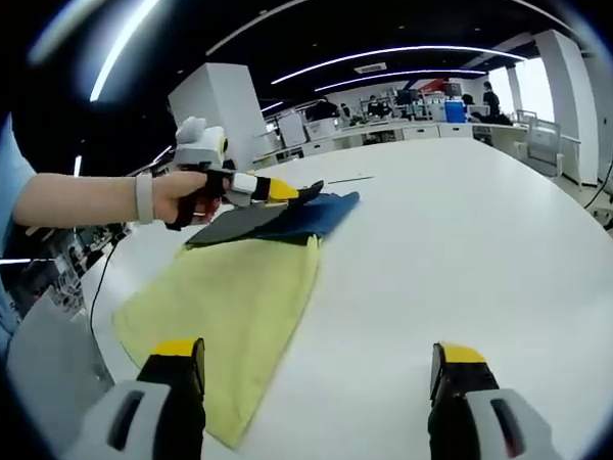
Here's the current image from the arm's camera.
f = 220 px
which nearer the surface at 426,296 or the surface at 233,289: surface at 426,296
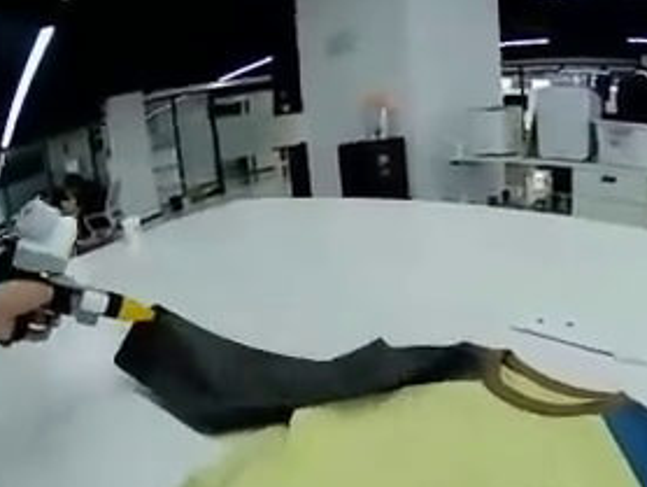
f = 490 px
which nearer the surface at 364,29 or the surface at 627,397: surface at 627,397
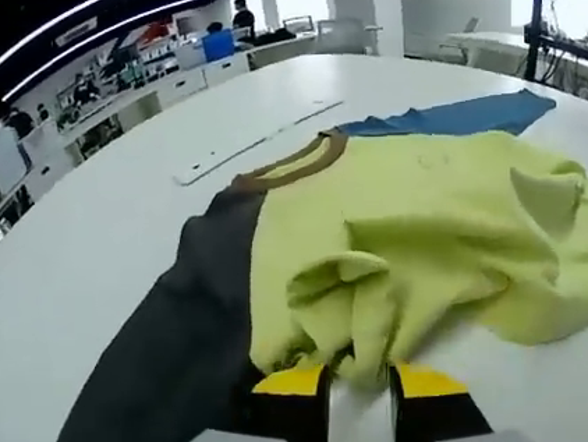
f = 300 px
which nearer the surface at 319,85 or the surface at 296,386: surface at 296,386
